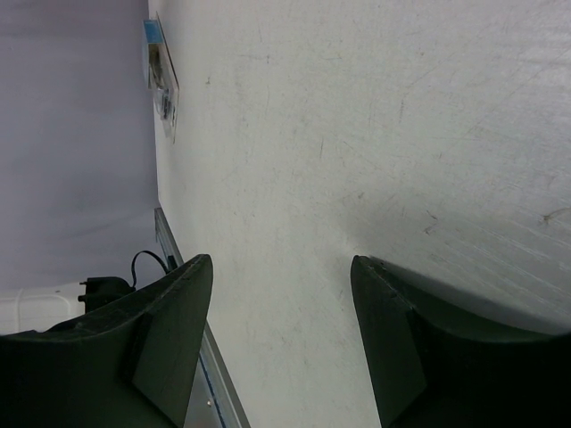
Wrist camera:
How much further from the camera does the spot at pixel (276, 288) appear to be than the spot at pixel (307, 244)? Round it.
~4 cm
how about the spot at pixel (104, 259), is it farther than 40 cm from the camera
Yes
Which lies at a shorter distance from the camera: the spot at pixel (95, 264) or the spot at pixel (224, 397)?
The spot at pixel (224, 397)
Depth difference? the spot at pixel (433, 231) vs. the spot at pixel (136, 390). Round it.
~4 cm
